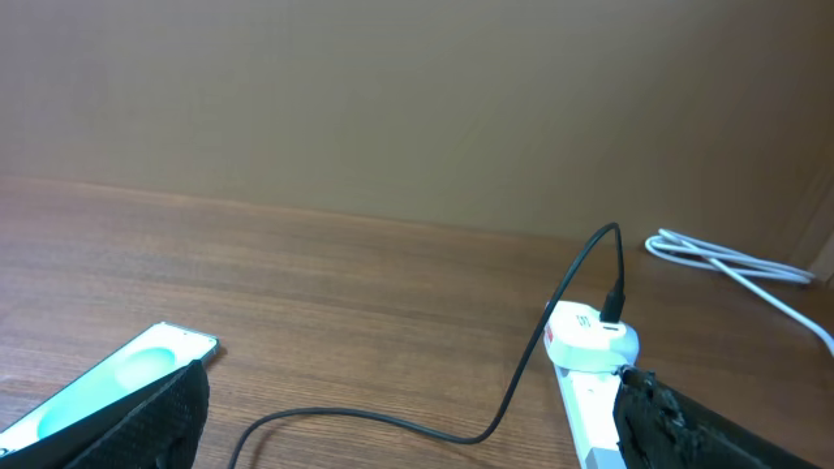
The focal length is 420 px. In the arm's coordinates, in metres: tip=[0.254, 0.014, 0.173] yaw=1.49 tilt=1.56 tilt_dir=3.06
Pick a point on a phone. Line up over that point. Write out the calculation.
Phone: at (163, 349)
Where the gripper would land: below the picture
Offset right in the picture ≈ -0.189 m
Offset up in the picture ≈ 0.198 m
Picture right, in the arm's axes = (cos(yaw), sin(yaw)) = (cos(1.49), sin(1.49)) = (0.081, 0.997)
Picture up, in the arm's axes = (-sin(yaw), cos(yaw)) = (-0.997, 0.081)
Move = offset right · picture right + offset up · picture up = -0.189 · (0.081, 0.997) + 0.198 · (-0.997, 0.081) = (-0.213, -0.172) m
Target = tip + move = (0.254, 0.014) + (-0.213, -0.172) = (0.041, -0.158) m
Distance to move = √((-0.213)² + (-0.172)²) = 0.274 m
Lined up already (within 0.02 m)? 0.274 ≥ 0.02, so no
